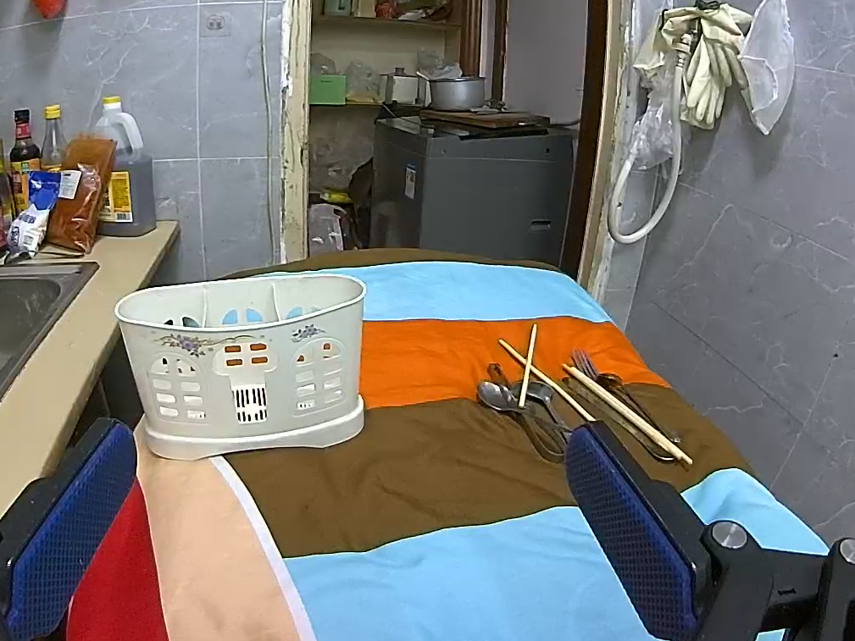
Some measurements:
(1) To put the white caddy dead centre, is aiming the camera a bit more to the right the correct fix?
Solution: no
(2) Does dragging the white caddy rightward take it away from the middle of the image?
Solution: no
